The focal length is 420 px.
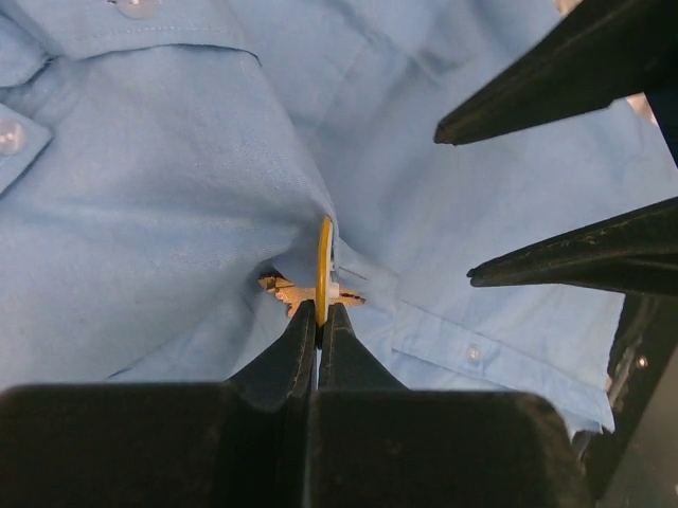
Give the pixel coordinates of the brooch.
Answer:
(323,254)

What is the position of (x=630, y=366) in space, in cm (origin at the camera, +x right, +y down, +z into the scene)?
(26.2, 9.8, 37.1)

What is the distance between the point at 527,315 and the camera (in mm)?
299

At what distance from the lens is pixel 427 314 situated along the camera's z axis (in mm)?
262

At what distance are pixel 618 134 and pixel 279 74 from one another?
0.268 meters

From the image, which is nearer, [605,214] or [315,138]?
[315,138]

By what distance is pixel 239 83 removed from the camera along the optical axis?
0.530 feet

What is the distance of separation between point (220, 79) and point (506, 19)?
19.6 centimetres

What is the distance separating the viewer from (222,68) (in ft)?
0.535

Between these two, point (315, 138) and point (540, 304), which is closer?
point (315, 138)

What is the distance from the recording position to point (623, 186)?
12.86 inches

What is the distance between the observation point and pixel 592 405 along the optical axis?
1.090 ft

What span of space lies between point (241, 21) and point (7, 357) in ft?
0.567

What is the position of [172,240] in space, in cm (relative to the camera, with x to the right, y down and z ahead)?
(-6.9, -0.7, 16.9)

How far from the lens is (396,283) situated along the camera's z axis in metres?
0.246

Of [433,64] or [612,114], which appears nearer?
[433,64]

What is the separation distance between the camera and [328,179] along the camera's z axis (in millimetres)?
221

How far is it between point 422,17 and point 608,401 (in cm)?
33.2
